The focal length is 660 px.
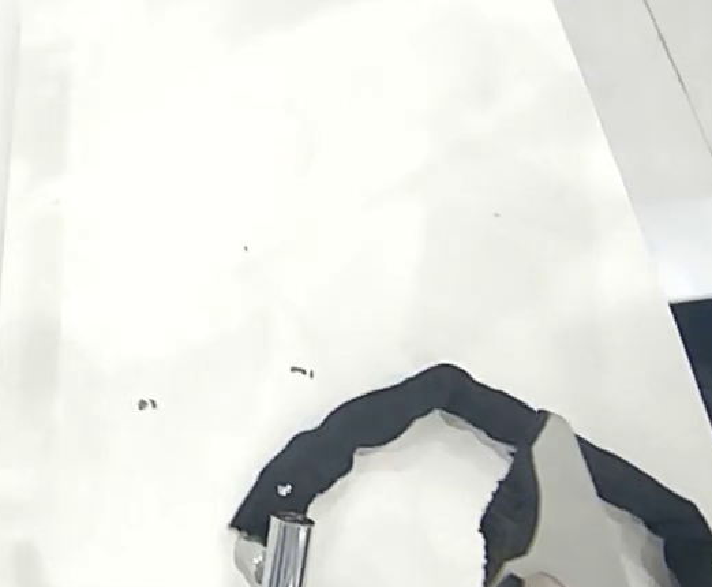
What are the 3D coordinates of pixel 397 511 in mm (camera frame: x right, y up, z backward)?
(21, -103, -315)

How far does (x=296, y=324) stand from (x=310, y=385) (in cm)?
3.5

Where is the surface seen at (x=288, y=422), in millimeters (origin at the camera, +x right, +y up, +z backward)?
(-32, -64, -324)

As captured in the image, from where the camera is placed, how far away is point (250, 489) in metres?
0.304

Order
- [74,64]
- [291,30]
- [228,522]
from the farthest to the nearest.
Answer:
[291,30] > [74,64] > [228,522]

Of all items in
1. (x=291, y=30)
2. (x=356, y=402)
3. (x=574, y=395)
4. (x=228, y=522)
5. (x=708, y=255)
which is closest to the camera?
(x=228, y=522)

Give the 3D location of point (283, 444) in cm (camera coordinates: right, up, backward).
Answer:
(-3.4, -7.4, -31.8)

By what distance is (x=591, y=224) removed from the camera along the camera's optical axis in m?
0.425

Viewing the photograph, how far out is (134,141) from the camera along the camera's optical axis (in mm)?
385

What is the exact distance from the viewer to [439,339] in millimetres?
366

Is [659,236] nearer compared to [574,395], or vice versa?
[574,395]

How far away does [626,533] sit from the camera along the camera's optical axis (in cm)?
33.5

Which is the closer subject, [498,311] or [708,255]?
[498,311]

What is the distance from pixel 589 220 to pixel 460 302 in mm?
101

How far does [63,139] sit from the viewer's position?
37.5 centimetres

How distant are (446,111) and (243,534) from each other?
0.953 feet

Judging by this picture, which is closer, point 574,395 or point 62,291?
point 62,291

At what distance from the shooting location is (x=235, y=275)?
0.357m

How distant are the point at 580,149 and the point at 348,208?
15.4 centimetres

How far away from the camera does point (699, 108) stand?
4.686 ft

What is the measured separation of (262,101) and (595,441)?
270 millimetres

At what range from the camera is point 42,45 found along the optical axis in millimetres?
406
